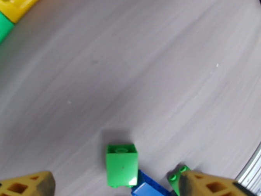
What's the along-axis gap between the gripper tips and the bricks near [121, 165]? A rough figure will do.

2 inches

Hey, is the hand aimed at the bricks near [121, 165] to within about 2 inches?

yes

